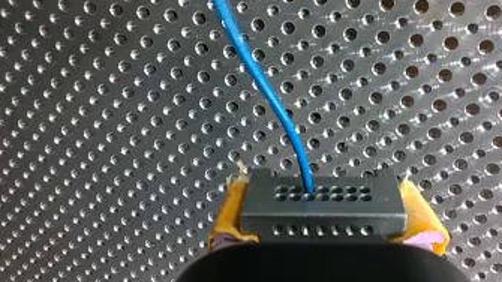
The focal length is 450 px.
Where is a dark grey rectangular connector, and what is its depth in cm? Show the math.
Pixel: (352, 210)
Opposite edges: (245, 205), (402, 205)
Size in the image = 402 - 245 = 157 px
Physical size ≈ 4.0 cm
Depth = focal length * physical size / size in the image = 450 * 4.0 / 157 = 11.5 cm
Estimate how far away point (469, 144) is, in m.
0.294
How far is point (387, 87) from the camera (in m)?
0.289
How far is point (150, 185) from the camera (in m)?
0.367
